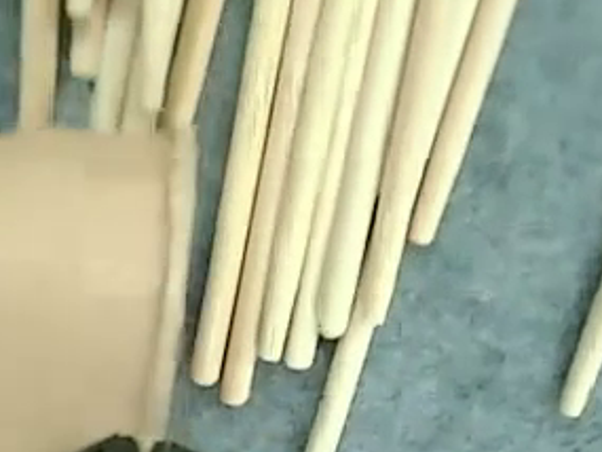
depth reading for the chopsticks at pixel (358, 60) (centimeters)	16.3
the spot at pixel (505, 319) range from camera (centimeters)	18.6
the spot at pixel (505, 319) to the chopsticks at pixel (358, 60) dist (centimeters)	5.9
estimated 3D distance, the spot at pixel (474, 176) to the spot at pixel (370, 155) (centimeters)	2.1
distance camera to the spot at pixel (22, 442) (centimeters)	13.4
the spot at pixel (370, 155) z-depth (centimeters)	16.8
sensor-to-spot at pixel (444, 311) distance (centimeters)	18.4
